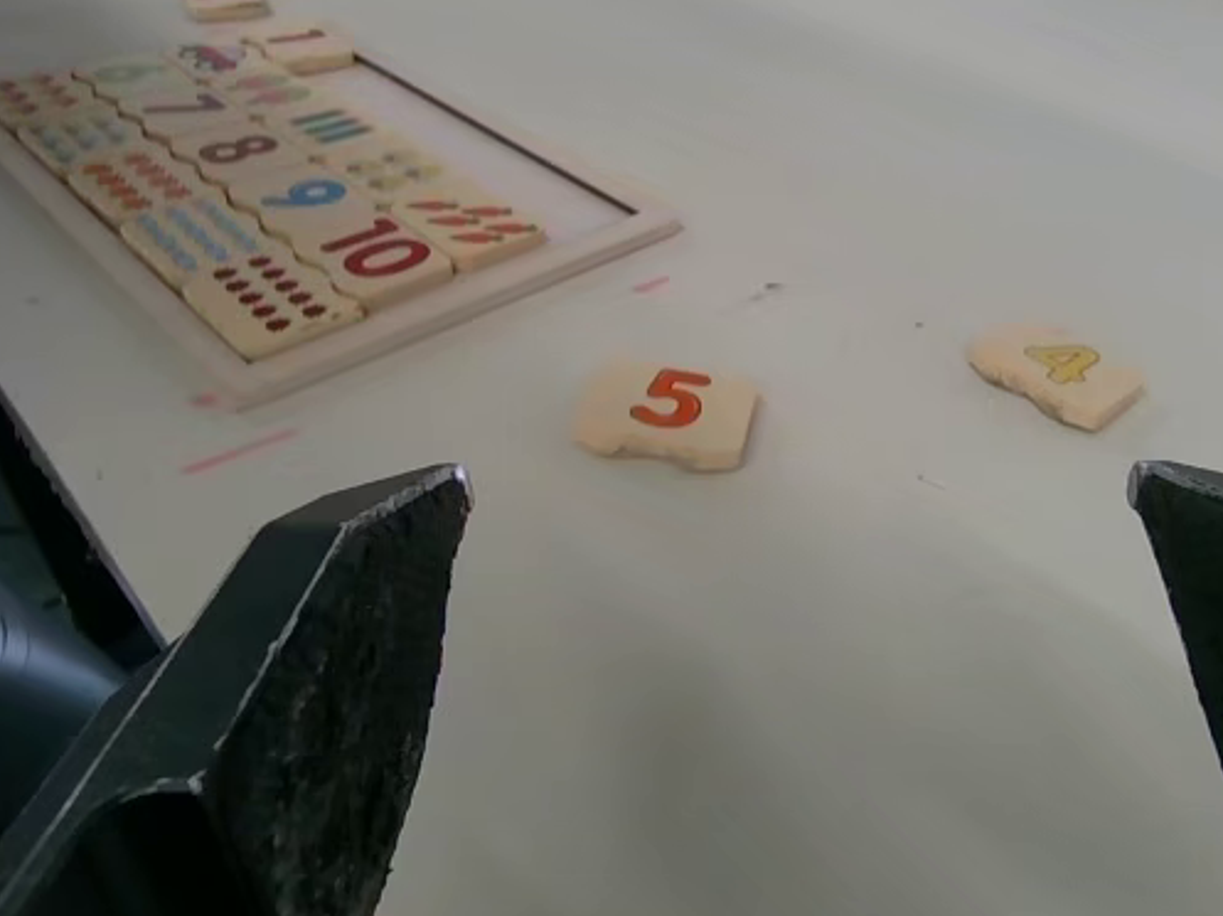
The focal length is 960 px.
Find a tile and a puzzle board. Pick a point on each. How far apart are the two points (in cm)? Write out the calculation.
Tile: at (641, 409), depth: about 20.7 cm
Puzzle board: at (449, 176), depth: about 27.7 cm
Offset across the image: about 9.3 cm
Depth offset = 27.7 - 20.7 = 7.0 cm
Total distance = sqrt(offset across the image^2 + depth offset^2) = sqrt(9.3^2 + 7.0^2) = 11.6 cm
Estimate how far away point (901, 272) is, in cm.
26.5
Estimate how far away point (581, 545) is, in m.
0.179
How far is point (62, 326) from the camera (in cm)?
21.5
